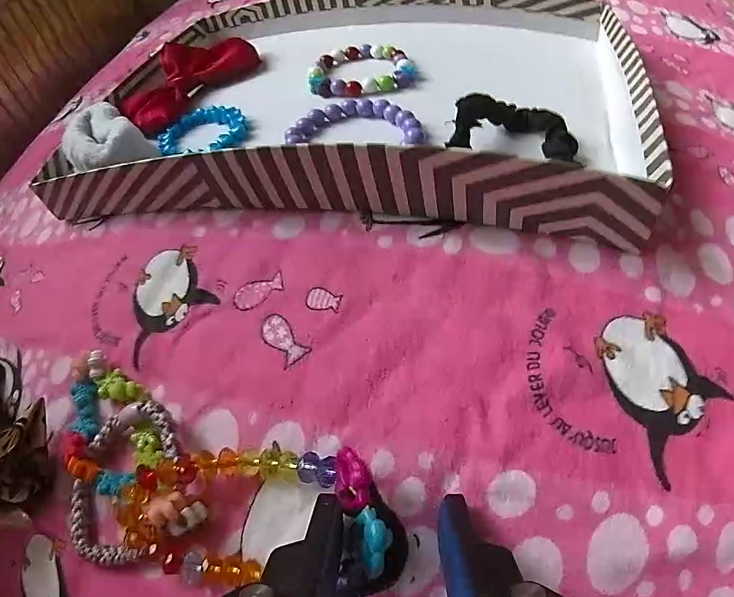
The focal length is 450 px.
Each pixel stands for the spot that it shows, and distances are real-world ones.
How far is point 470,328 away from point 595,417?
49 mm

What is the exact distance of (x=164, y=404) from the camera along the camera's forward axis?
148mm

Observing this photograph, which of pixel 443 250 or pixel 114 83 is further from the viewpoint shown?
pixel 114 83

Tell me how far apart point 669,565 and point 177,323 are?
0.191 m

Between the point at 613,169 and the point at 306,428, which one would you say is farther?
the point at 613,169

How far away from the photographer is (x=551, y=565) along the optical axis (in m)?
0.097

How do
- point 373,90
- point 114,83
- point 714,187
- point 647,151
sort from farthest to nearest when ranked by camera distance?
point 114,83 > point 373,90 > point 714,187 > point 647,151

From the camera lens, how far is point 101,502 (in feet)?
0.429

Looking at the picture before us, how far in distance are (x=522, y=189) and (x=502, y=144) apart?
0.203ft

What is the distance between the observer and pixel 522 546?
10.2 centimetres

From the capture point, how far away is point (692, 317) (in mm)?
132

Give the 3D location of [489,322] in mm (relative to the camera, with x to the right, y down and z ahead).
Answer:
(40, 7, 144)

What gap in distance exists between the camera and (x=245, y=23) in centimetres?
32.9

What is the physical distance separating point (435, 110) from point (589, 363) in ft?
0.498

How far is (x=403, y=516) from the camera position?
113 mm

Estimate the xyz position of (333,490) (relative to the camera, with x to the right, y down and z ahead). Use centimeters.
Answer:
(-1.0, 5.5, 12.0)

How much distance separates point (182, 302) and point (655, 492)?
0.183m

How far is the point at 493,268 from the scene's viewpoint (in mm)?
156

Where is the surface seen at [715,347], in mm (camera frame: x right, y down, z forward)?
(123, 10, 124)

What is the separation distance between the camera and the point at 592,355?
0.131 meters

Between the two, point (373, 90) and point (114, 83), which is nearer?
point (373, 90)

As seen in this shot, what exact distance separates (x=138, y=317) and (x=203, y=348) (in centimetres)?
4.3

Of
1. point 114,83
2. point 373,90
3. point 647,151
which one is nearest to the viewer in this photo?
point 647,151
